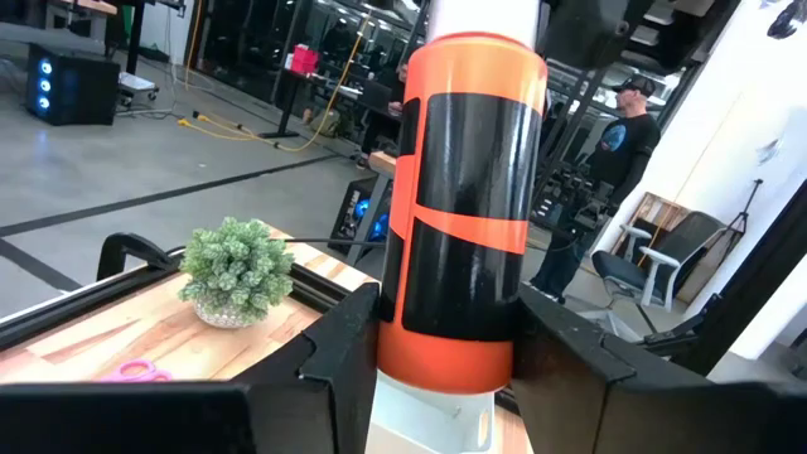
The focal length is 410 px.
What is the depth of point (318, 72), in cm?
460.6
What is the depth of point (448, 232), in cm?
8.7
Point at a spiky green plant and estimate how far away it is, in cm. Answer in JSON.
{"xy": [236, 264], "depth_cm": 50.2}
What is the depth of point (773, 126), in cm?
326.3
